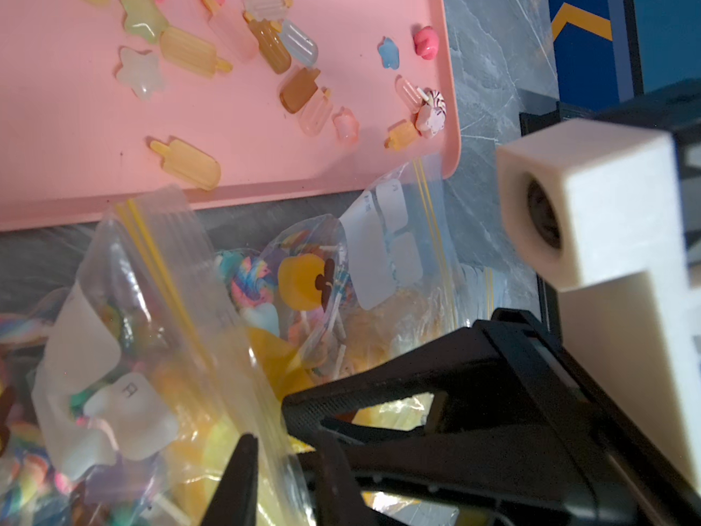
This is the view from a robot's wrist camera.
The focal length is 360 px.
Prompt: I'd like the distance from the camera to pixel (432, 96). (in centimetres)
Response: It's about 30.9 centimeters away.

Prompt: Depth of pixel (519, 55) from the viewer? (in centimetres)
Response: Approximately 46.8 centimeters.

Prompt: Estimate the distance between the camera and pixel (397, 294). (in centimetres)
Response: Approximately 21.4 centimeters.

Prompt: what depth is pixel (667, 464) at
(in centimetres)
Response: Close to 11.1 centimeters.

